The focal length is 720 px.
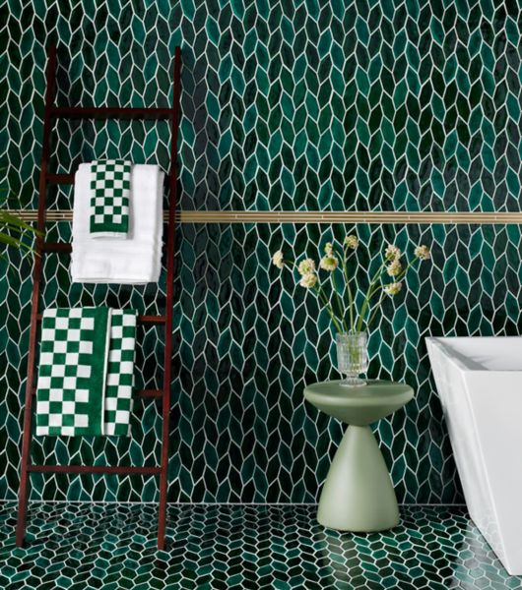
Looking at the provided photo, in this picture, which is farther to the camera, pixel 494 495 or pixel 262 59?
pixel 262 59

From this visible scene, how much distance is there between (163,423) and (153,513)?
18.1 inches

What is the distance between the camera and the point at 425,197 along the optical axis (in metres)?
3.52

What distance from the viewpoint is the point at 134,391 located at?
10.3ft

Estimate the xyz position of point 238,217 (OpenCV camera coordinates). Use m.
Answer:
(-0.11, -0.38, 3.51)

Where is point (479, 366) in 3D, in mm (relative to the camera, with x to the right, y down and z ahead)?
(935, 306, 3094)

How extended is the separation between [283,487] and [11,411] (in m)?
1.36

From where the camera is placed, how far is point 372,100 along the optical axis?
11.6 ft

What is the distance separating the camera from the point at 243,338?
3500 millimetres

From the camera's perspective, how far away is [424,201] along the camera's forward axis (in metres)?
3.52

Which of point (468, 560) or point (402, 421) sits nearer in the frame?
point (468, 560)

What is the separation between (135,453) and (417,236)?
1.72 meters

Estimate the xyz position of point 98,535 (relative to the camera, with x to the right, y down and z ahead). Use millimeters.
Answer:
(-684, 1017, 3049)

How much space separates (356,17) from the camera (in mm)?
3539

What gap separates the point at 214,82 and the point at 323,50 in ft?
1.83

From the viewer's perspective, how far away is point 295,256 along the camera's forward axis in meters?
3.52

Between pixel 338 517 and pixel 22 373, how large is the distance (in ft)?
5.39

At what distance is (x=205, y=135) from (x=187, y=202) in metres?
0.34

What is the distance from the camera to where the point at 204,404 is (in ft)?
11.5

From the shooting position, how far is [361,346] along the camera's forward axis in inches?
128

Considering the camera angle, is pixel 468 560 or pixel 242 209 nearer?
pixel 468 560
